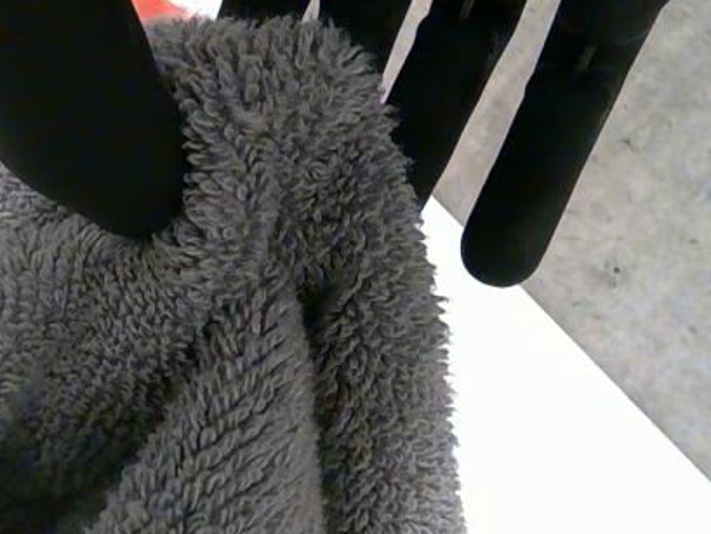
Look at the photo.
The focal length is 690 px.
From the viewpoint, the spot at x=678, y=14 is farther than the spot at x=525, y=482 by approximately 159 millimetres.
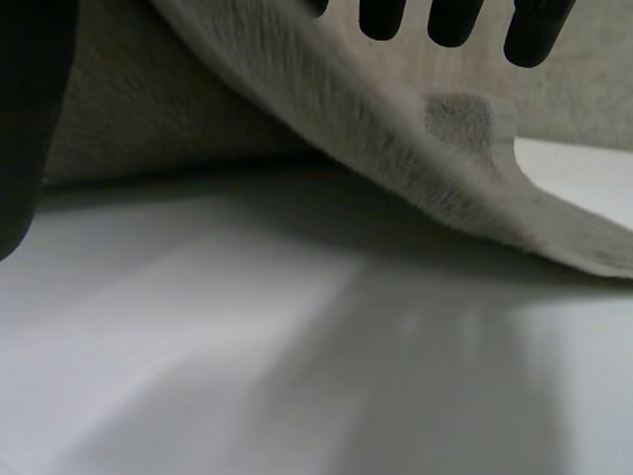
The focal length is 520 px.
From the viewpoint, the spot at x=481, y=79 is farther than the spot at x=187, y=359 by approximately 277 millimetres.
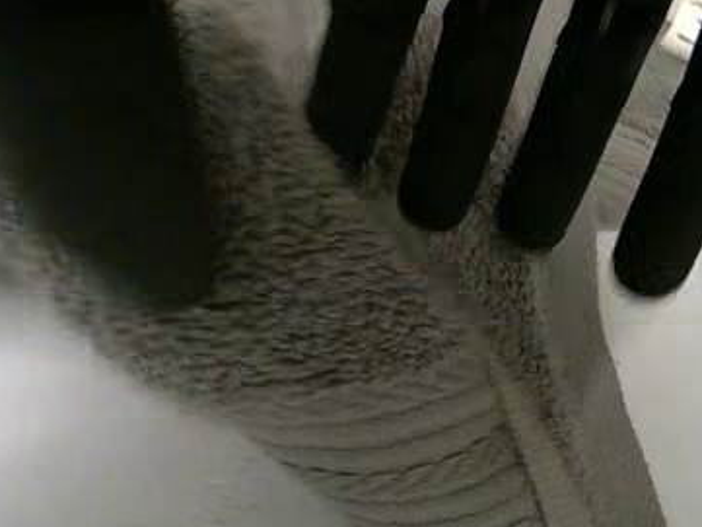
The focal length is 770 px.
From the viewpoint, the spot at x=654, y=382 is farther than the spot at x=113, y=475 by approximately 43 millimetres.
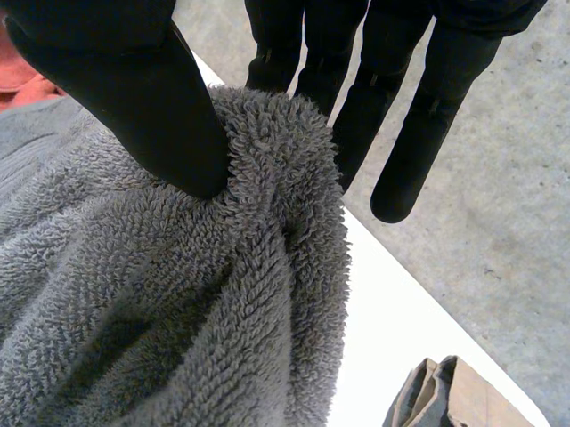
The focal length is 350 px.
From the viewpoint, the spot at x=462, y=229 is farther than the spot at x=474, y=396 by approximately 307 millimetres.
